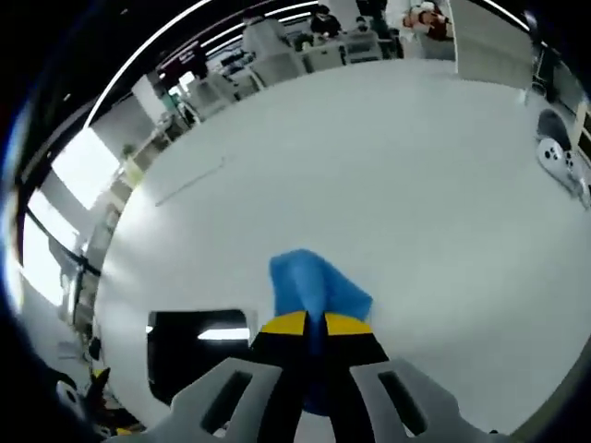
Please tell me the depth of the surface at (350, 215) as seen from the camera.
Answer: 22.3 centimeters
Estimate the distance from the camera to the surface at (263, 195).
Answer: 29.2 centimeters
From the surface at (156, 127), how far is the surface at (357, 127)?
Answer: 458.5 centimeters
depth from camera for the surface at (357, 127)
Answer: 31.9 centimeters
